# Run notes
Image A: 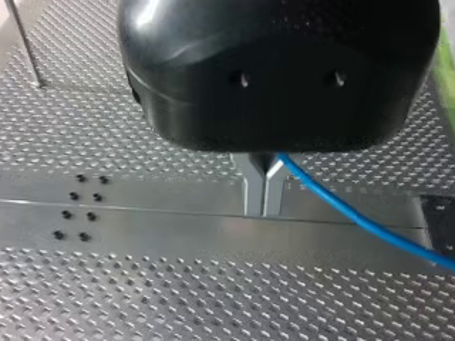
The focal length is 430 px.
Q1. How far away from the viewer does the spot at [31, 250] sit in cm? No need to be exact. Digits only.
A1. 50

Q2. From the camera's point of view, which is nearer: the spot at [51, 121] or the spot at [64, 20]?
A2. spot at [51, 121]

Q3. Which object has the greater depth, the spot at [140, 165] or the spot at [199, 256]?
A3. spot at [140, 165]

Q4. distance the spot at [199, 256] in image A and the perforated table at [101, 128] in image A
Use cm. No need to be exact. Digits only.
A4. 26

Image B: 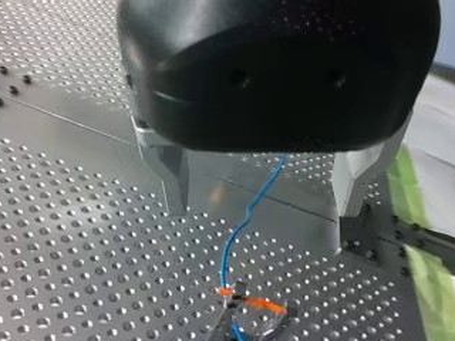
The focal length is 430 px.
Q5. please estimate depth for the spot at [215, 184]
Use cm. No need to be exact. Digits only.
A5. 51

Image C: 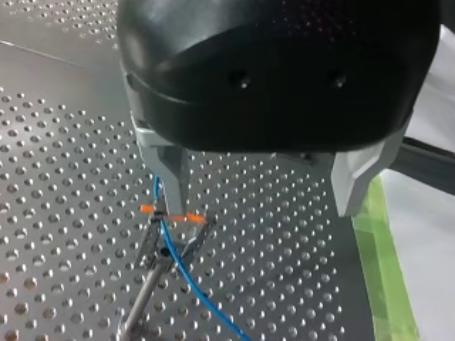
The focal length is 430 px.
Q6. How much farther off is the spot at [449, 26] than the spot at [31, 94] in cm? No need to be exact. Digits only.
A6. 55

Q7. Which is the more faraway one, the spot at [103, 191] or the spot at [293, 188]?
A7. spot at [293, 188]

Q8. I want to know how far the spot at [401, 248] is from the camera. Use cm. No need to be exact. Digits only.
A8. 49

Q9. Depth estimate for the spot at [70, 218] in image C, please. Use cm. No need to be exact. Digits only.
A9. 37

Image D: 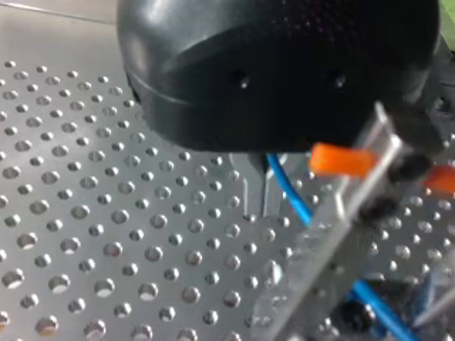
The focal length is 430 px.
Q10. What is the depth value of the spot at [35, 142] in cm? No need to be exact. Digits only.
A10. 25

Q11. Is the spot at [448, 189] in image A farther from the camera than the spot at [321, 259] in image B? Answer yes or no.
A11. yes

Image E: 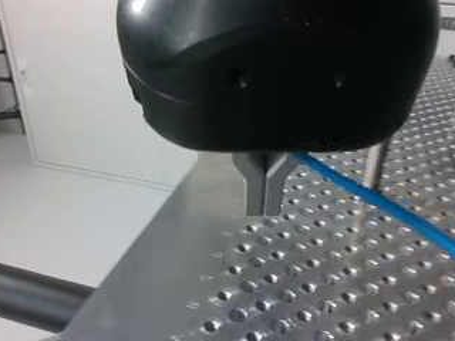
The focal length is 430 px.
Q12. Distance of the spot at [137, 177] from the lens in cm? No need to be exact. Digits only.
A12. 157

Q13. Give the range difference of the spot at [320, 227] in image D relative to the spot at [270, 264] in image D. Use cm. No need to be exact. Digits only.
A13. -16

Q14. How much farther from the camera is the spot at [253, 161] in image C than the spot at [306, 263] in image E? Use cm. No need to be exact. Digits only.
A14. 25

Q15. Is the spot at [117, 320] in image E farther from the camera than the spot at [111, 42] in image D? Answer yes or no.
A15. no

